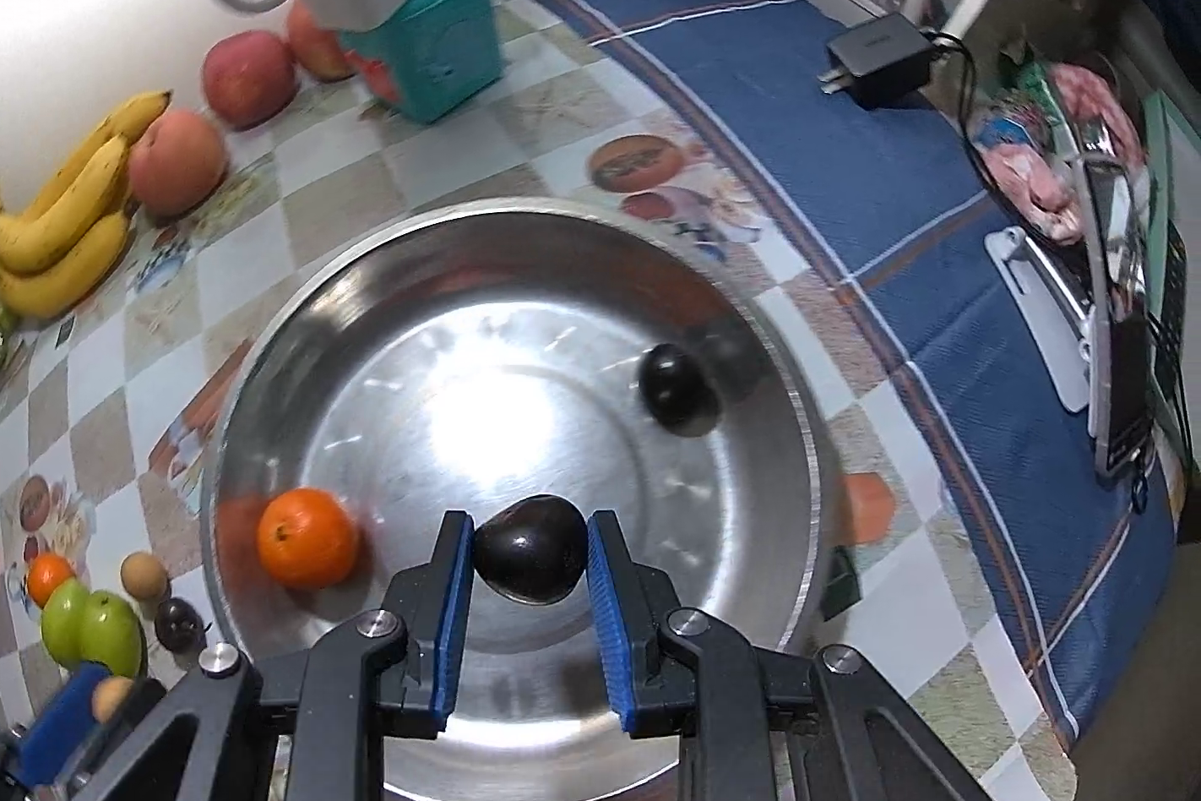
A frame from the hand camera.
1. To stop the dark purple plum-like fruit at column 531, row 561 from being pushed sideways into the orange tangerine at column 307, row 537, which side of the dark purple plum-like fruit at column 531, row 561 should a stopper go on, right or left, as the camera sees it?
left
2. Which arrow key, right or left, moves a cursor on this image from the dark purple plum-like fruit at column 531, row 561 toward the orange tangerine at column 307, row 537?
left
